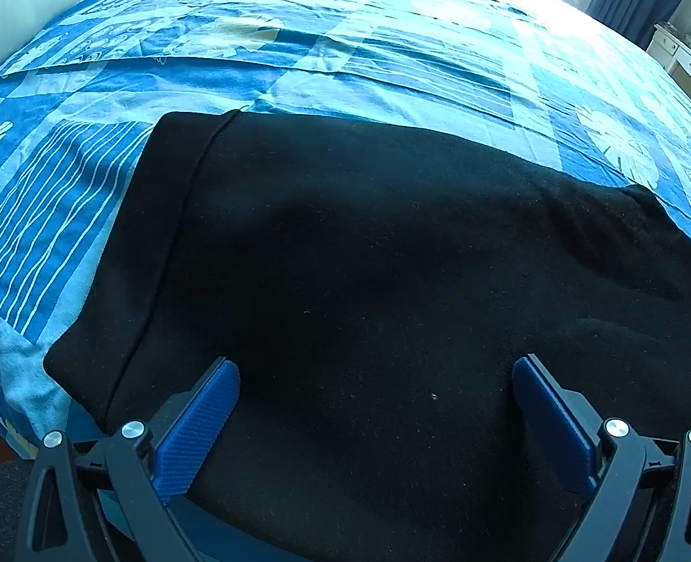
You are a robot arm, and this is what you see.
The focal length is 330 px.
The segment joining the bed located at x=377, y=49 and the black pants located at x=377, y=267 has a length of 242 mm.
The segment joining the surface at x=541, y=379 and the surface at x=221, y=510 has a length of 111 mm.
The segment joining the surface at x=367, y=23 and the surface at x=139, y=190 has a length of 310 mm.
The segment joining the surface at x=128, y=155 and the surface at x=224, y=483 has a length of 181 mm.
Between the bed located at x=377, y=49 and the surface at x=367, y=23, the nearer to the camera turns out to be the bed located at x=377, y=49.
Comparing the surface at x=139, y=190 with the surface at x=128, y=155, the nearer to the camera is the surface at x=139, y=190.
The black pants located at x=377, y=267 has a depth from the camera of 122 mm.
